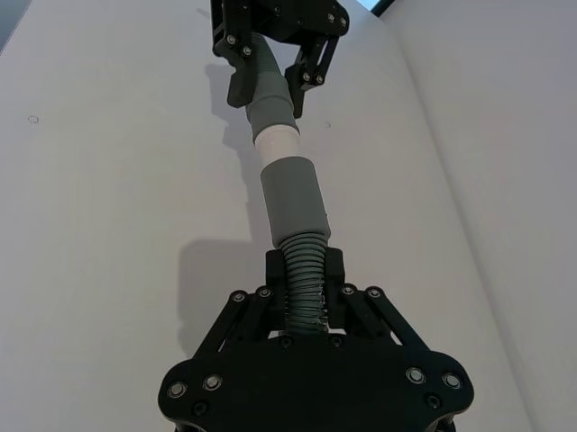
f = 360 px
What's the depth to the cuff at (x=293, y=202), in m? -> 0.174 meters
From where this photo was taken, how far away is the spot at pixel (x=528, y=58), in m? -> 0.507 meters
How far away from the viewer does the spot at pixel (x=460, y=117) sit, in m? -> 0.580 meters
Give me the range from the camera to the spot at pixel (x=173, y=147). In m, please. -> 0.245 meters
